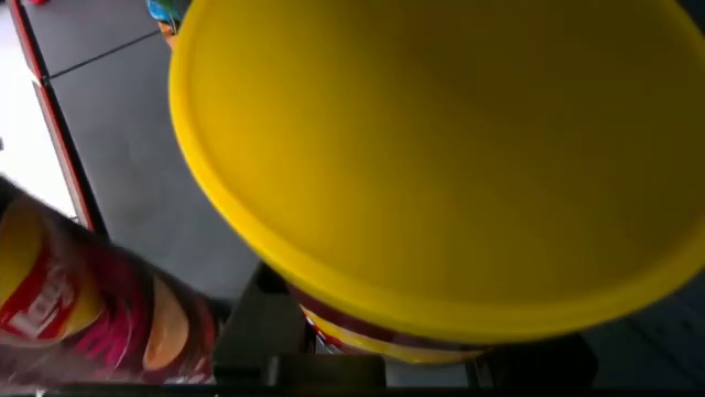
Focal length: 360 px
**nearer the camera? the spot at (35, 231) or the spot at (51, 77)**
The spot at (35, 231)

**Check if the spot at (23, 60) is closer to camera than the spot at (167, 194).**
No

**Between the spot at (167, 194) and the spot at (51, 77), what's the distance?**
Approximately 247 millimetres

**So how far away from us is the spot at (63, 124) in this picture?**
Approximately 373 millimetres

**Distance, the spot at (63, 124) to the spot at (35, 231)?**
Approximately 337 millimetres

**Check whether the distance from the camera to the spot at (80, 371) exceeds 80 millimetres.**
Yes

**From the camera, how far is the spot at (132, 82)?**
Approximately 399 millimetres

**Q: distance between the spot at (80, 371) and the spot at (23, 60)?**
Approximately 487 millimetres

